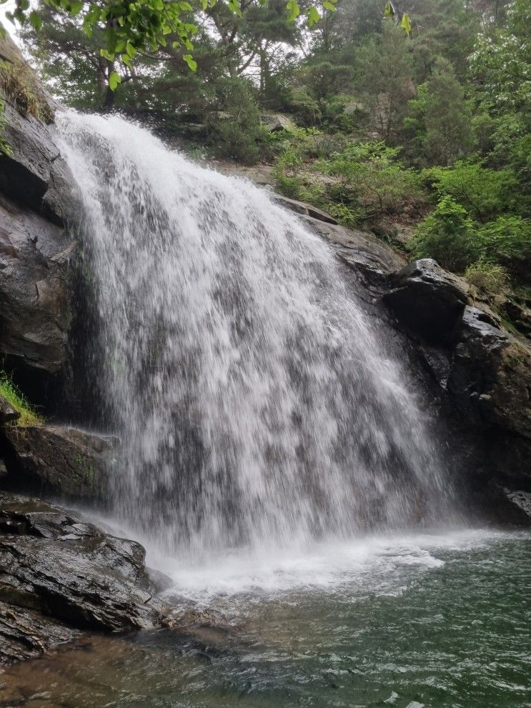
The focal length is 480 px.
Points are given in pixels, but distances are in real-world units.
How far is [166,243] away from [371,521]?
6436 mm

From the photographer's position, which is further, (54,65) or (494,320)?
(54,65)

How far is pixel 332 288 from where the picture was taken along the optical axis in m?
11.3

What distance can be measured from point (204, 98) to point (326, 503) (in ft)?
50.0

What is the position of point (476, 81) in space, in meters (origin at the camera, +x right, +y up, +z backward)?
(9.88, 12.79, -22.44)

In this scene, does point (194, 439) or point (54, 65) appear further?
point (54, 65)

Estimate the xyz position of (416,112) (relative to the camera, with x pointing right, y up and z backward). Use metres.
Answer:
(6.26, 10.03, -19.88)

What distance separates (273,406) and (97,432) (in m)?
2.98

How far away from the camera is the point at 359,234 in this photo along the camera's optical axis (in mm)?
13789

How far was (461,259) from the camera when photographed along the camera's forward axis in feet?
41.1

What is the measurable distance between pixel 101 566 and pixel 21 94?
8.07 m

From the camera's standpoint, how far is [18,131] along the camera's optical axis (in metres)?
7.51

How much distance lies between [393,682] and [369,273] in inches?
390

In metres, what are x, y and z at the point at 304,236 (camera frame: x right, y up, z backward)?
(1.01, 3.00, -12.26)

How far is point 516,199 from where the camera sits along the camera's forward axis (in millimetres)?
13852

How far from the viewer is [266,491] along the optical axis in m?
7.52

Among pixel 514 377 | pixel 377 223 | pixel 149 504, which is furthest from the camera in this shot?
pixel 377 223

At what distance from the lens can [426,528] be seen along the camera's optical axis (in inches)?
328

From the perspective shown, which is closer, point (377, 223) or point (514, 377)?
point (514, 377)

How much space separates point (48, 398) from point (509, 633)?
6.30 meters

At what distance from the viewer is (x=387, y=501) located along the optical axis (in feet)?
27.6

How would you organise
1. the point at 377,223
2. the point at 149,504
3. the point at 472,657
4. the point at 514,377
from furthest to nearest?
1. the point at 377,223
2. the point at 514,377
3. the point at 149,504
4. the point at 472,657

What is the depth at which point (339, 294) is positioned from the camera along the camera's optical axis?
11.2 metres
